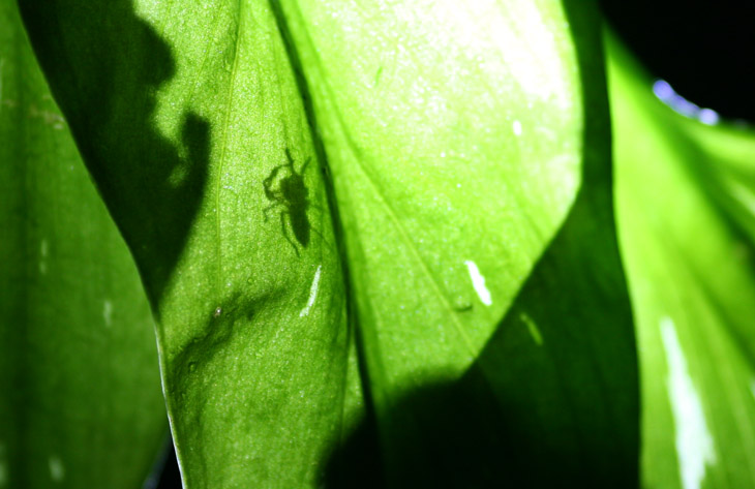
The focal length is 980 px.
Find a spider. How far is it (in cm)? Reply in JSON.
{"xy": [290, 201], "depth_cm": 11.8}
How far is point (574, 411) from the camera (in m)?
0.131
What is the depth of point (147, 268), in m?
0.109
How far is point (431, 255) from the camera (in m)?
0.126
